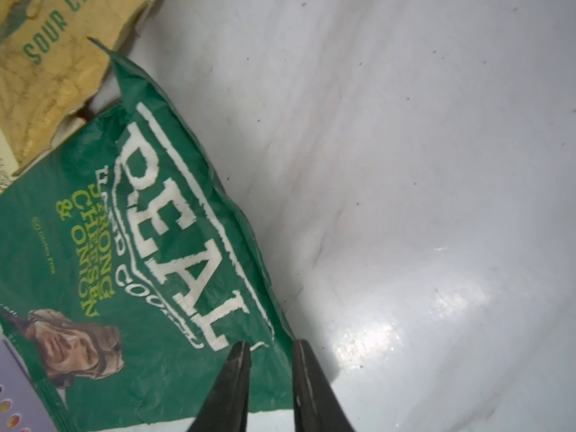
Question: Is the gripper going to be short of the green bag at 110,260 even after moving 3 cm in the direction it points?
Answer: Yep

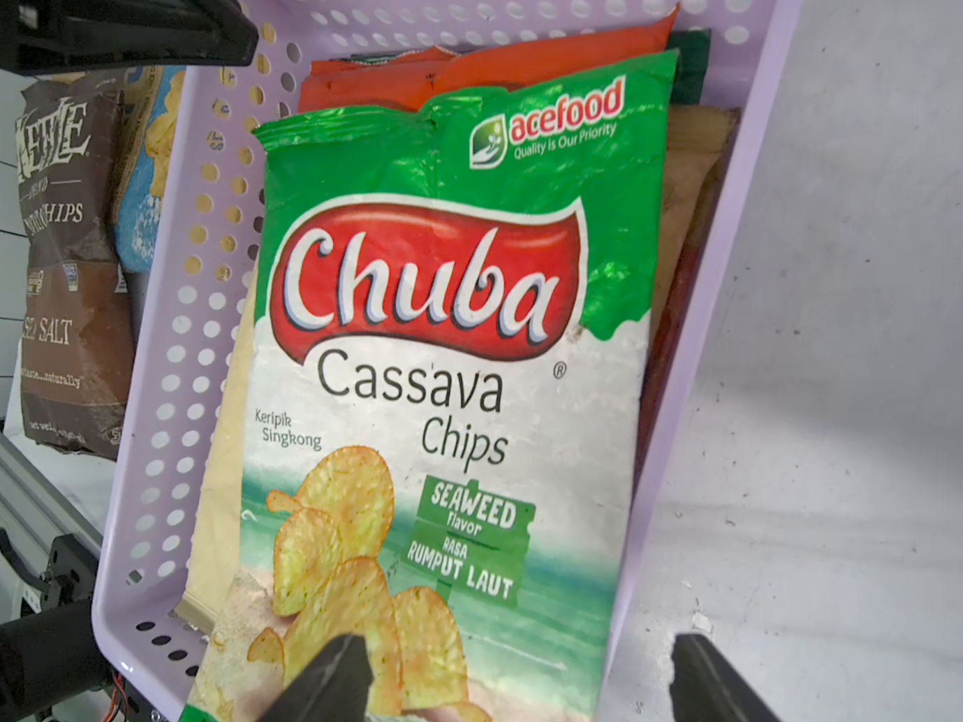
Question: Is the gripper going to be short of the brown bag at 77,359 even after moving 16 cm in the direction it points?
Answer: Yep

